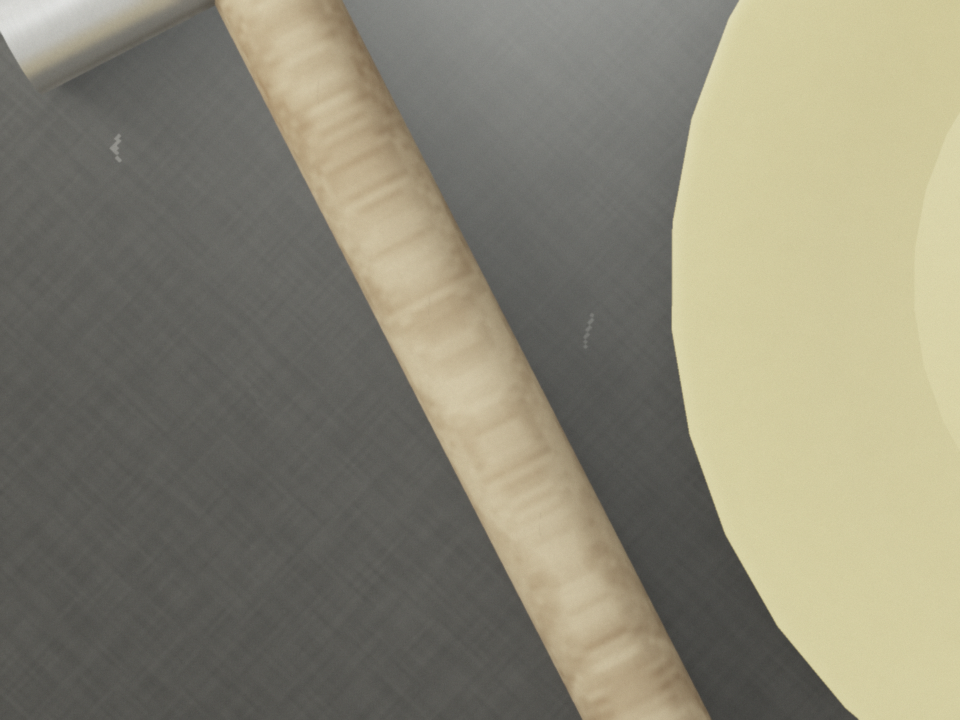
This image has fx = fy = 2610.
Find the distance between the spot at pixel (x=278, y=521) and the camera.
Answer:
Approx. 58.2 centimeters.
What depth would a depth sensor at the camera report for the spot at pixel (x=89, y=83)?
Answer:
Approx. 58.1 centimeters.
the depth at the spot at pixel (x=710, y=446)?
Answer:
Approx. 55.9 centimeters.
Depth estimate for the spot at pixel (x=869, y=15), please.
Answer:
Approx. 56.7 centimeters.
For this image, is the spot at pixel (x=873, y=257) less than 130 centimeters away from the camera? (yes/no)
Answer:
Yes.
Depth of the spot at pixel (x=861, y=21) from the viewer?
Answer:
Approx. 56.6 centimeters.
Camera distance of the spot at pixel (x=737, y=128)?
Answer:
Approx. 56.0 centimeters.
